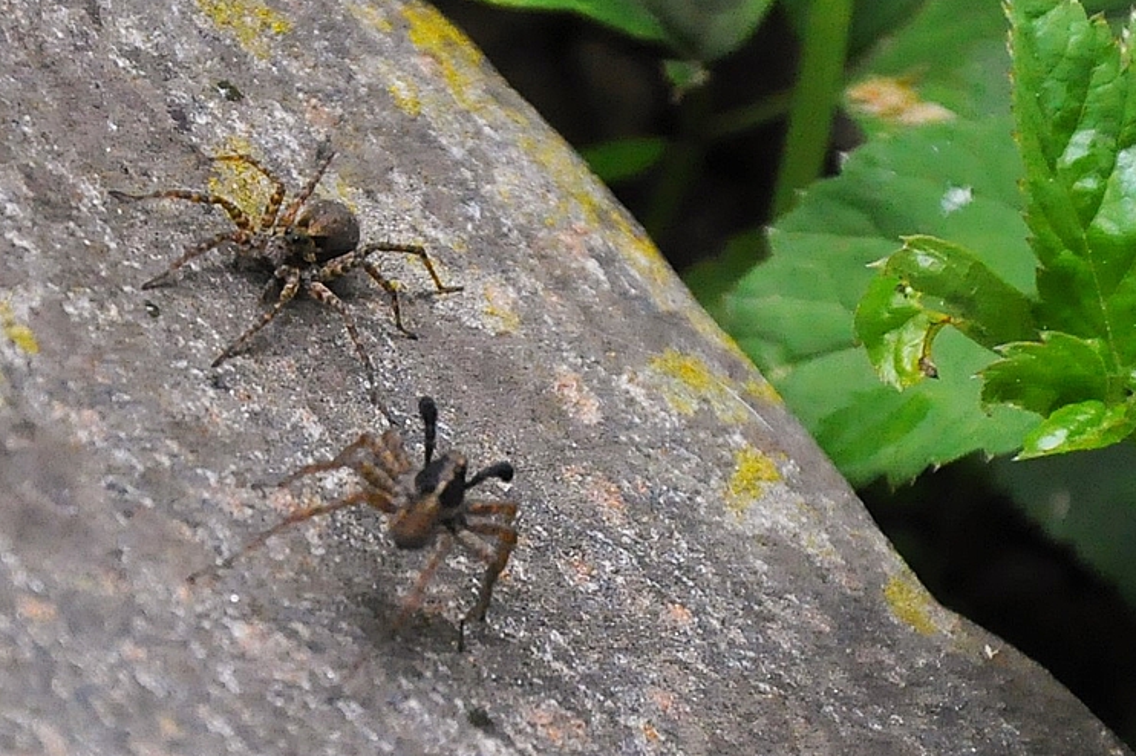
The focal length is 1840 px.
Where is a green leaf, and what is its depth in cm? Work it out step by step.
Location: (841, 274)
Opposite edges: (841, 470), (933, 127)
Apparent span = sqrt((933 - 841)**2 + (470 - 127)**2) = 355 px
True span ~ 2.5 cm
Depth = focal length * true span / apparent span = 1840 * 2.5 / 355 = 13.0 cm
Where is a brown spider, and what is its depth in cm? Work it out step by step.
Location: (299, 253)
Opposite edges: (112, 192), (415, 335)
Apparent span = sqrt((415 - 112)**2 + (335 - 192)**2) = 335 px
True span ~ 2.1 cm
Depth = focal length * true span / apparent span = 1840 * 2.1 / 335 = 11.5 cm
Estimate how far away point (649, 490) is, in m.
0.11
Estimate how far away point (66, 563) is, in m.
0.09
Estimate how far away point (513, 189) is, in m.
0.13
